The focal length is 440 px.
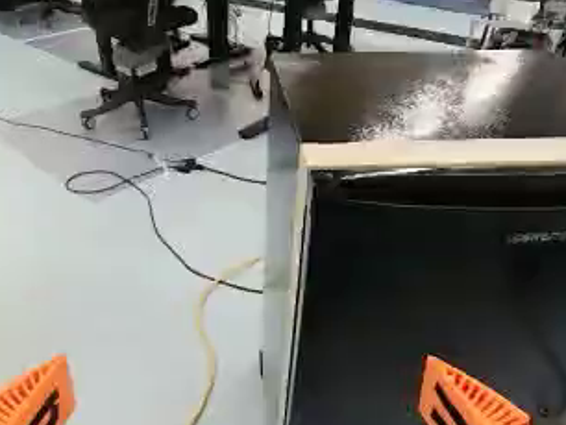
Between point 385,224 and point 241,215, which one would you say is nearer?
point 385,224

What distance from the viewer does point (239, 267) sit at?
5.087 feet

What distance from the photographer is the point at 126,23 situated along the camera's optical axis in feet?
6.873

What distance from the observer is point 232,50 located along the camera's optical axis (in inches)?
149.34

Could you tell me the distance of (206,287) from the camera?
144.5 cm

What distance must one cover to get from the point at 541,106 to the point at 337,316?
0.364m

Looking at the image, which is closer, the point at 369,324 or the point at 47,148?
the point at 369,324

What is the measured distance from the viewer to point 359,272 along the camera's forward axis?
467 mm

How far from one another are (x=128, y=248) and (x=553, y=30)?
2.797 m

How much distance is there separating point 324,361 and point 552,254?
0.276 metres

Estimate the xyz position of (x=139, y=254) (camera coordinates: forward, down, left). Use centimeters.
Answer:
(156.8, 15.5, 52.4)

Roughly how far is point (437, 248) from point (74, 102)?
112.69 inches

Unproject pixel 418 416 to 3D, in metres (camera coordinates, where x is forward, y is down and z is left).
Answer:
(0.637, 0.305, -0.202)

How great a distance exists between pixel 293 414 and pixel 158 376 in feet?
2.104

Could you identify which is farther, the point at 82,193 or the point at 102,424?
the point at 82,193

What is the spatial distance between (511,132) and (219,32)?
3.532m

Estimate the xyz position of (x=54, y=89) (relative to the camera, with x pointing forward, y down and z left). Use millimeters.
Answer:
(2988, -815, 1539)

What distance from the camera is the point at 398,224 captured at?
440 millimetres

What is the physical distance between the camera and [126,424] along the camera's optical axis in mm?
994

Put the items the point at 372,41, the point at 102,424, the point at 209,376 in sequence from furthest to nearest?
the point at 372,41 > the point at 209,376 > the point at 102,424

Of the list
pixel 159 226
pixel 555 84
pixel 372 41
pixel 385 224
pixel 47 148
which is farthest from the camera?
pixel 372 41

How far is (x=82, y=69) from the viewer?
3385mm

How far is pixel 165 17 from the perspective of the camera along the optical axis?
2147 millimetres
